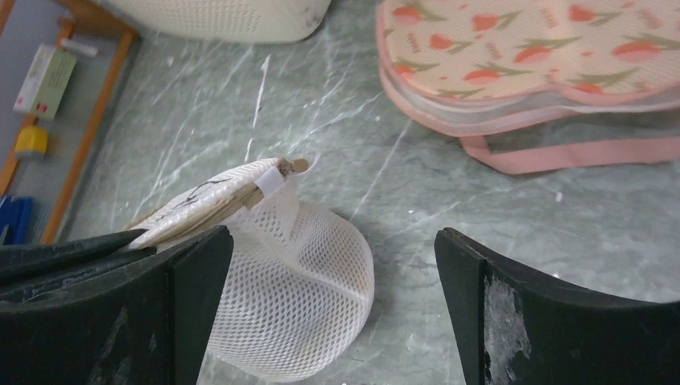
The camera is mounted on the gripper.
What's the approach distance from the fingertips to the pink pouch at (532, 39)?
about 8.9 in

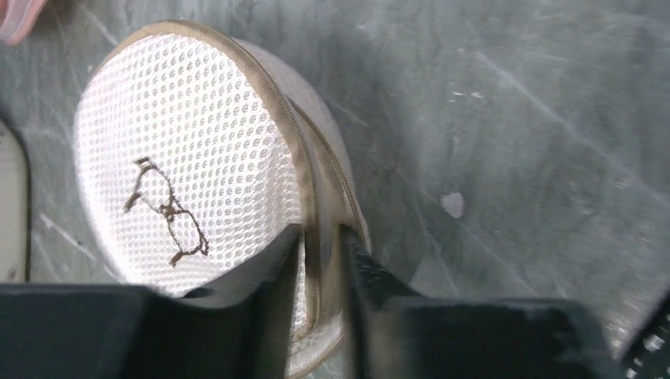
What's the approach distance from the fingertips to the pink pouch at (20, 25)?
about 5.7 in

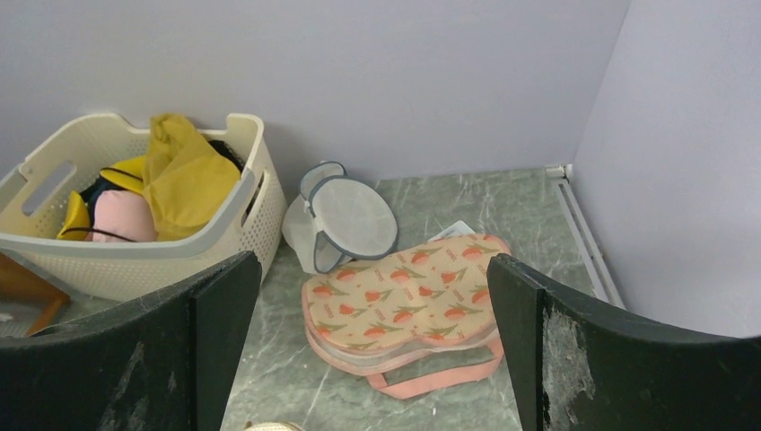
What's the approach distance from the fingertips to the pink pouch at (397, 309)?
about 7.1 in

